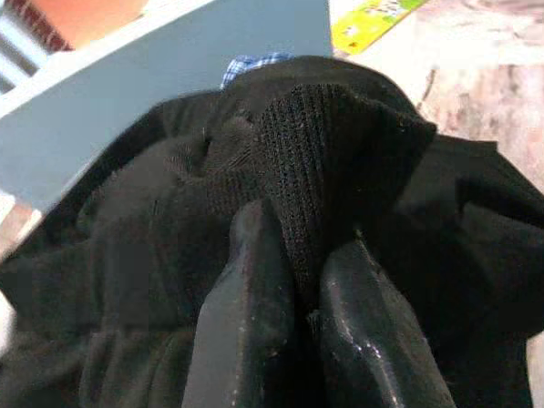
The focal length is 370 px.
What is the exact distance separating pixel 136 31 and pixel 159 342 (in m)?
0.239

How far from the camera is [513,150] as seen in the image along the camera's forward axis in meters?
0.815

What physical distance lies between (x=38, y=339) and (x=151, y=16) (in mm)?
229

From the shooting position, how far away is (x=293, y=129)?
0.068 meters

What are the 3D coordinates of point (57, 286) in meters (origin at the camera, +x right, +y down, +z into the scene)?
(-0.083, 0.032, 0.142)

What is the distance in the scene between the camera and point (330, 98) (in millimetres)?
68

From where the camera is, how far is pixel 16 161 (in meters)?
0.309

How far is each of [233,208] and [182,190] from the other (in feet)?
0.060

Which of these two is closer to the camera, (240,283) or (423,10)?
(240,283)

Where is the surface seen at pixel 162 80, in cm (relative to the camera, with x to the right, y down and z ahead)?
(-8.8, -9.9, 29.2)

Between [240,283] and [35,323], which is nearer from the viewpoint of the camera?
[240,283]

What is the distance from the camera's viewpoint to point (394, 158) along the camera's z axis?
0.262 ft

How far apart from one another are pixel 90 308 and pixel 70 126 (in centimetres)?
21.8

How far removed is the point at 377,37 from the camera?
111.1 cm

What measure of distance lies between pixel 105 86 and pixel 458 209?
260mm

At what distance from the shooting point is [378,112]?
0.241ft

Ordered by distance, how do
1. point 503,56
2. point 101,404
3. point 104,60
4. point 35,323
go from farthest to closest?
1. point 503,56
2. point 104,60
3. point 35,323
4. point 101,404

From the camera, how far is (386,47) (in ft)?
3.536

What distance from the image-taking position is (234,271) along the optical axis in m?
0.062

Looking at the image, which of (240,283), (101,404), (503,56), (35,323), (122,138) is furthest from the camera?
(503,56)

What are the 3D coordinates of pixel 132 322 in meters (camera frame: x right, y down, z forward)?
(-0.045, 0.038, 0.119)

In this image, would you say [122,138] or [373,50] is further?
[373,50]
